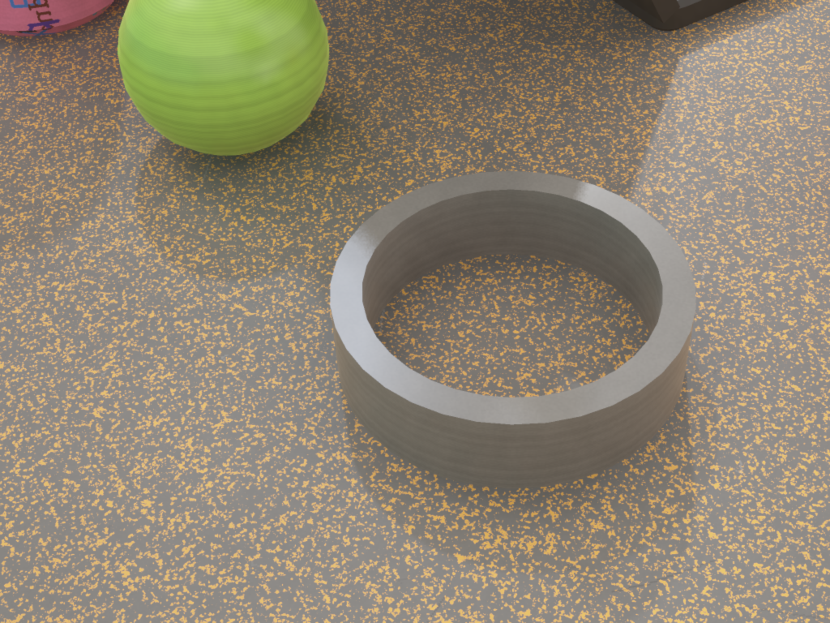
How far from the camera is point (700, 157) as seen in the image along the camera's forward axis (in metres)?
0.387

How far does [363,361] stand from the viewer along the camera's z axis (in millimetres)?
298

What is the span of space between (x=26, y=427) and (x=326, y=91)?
161 millimetres

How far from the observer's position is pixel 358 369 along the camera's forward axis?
11.80 inches

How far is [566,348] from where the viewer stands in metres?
0.332

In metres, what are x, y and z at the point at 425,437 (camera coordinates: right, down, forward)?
(0.002, 0.030, 0.295)

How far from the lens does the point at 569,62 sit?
428mm

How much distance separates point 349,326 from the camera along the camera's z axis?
1.007ft

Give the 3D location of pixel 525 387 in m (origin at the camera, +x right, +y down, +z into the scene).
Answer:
(0.029, 0.020, 0.323)

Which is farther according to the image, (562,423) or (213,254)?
(213,254)

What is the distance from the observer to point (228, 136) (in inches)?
14.60

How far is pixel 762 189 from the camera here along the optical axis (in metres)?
0.375

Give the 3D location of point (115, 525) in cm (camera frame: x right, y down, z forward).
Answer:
(-7.1, 5.1, 29.6)

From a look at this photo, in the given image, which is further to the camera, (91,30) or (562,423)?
(91,30)

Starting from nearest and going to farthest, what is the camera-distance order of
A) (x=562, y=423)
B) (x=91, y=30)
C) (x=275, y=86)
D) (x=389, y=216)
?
(x=562, y=423)
(x=389, y=216)
(x=275, y=86)
(x=91, y=30)

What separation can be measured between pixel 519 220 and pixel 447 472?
84 millimetres

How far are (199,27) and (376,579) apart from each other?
6.58 inches

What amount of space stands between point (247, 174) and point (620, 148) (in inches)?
4.64

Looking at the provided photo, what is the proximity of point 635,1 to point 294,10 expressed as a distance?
0.440 feet

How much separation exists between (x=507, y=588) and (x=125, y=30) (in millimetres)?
201

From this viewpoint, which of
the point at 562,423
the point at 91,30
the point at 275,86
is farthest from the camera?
the point at 91,30

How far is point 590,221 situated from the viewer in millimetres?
340

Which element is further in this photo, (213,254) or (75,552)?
(213,254)
